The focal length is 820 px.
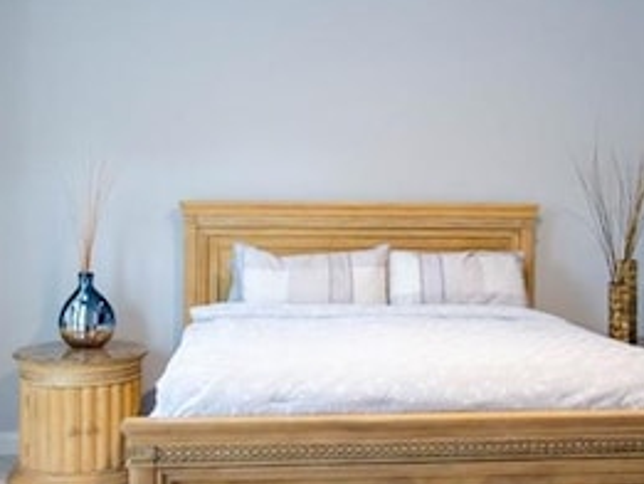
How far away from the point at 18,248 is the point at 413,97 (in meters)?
2.28

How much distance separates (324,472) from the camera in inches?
96.6

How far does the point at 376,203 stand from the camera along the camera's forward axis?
175 inches

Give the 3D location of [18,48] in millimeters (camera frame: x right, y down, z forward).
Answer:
(-1612, -1037, 4339)

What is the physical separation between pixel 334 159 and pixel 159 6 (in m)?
1.26

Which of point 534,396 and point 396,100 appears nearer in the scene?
point 534,396

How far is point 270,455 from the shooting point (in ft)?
8.00

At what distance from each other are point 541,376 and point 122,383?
2.11 meters

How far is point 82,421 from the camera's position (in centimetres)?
381

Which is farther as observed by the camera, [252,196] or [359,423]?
[252,196]

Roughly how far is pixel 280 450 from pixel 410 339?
803 mm

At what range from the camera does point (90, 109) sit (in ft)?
14.4

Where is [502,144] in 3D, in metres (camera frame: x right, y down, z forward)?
(1.02, -0.56, 4.56)

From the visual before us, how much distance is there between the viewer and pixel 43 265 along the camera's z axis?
4404mm

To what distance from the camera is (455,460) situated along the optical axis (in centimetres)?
247

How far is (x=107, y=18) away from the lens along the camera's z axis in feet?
14.3

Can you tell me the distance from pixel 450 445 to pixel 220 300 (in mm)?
2123

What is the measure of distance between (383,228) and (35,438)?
1987mm

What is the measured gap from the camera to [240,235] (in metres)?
4.36

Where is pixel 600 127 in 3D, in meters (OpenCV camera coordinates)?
(1.60, -0.66, 4.59)

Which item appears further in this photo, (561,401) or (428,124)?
(428,124)
